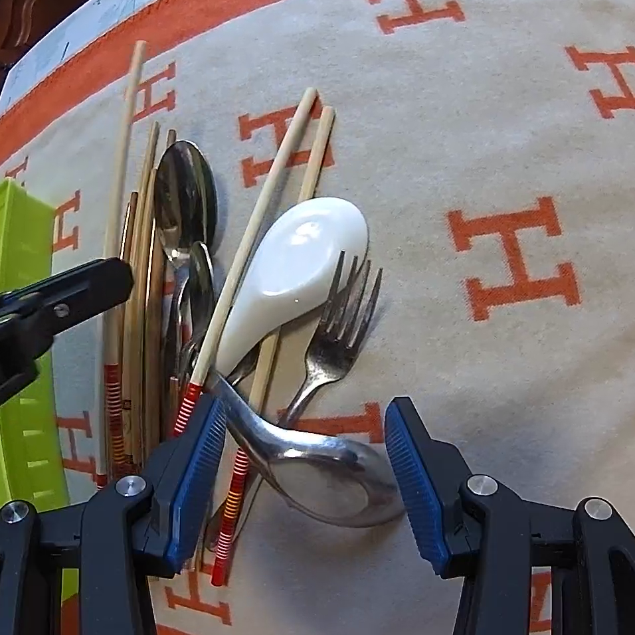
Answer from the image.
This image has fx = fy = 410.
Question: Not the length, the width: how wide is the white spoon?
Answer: 1.3 inches

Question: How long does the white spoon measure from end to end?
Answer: 3.3 inches

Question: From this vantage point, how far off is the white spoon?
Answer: 6.2 inches

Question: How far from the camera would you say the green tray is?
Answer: 7.4 inches

